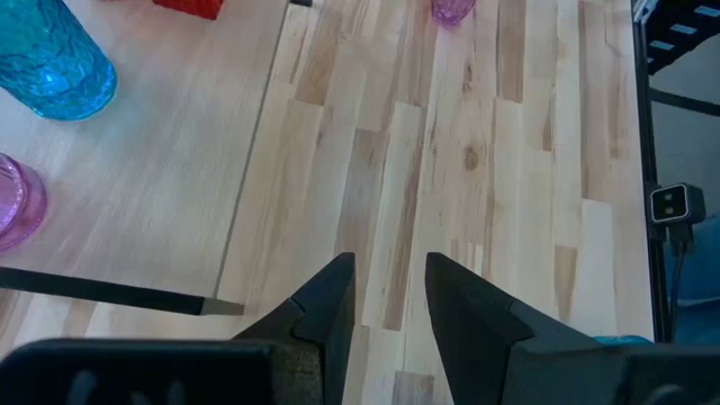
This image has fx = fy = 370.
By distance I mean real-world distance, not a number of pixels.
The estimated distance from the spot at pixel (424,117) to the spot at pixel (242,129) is 10.5 inches.
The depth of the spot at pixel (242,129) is 10.9 inches.
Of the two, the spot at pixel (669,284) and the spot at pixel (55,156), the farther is the spot at pixel (669,284).
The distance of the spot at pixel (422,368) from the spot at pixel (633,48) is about 23.0 inches.
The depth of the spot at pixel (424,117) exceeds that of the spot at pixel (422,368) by 3.3 inches.
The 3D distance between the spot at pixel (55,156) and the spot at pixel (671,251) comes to 25.5 inches.
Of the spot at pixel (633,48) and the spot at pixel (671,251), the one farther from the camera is the spot at pixel (633,48).
